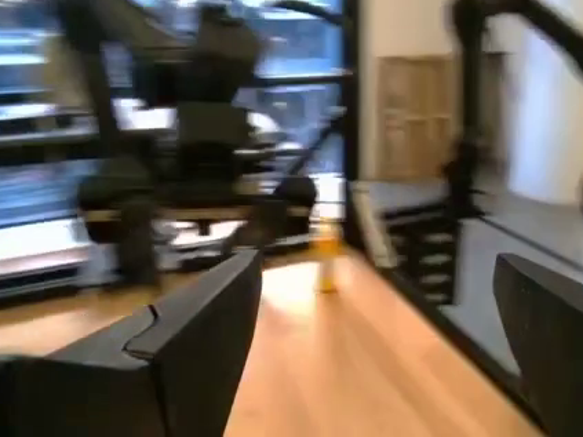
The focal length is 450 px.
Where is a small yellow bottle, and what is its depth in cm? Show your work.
Position in the image: (332, 246)
Edges: (327, 219), (327, 292)
Apparent size = 292 - 219 = 73 px
True size ≈ 10.8 cm
Distance from the camera = focal length × true size / apparent size = 450 × 10.8 / 73 = 66.6 cm
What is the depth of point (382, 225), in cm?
74.8
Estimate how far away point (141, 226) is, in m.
0.328
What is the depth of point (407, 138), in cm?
389.5
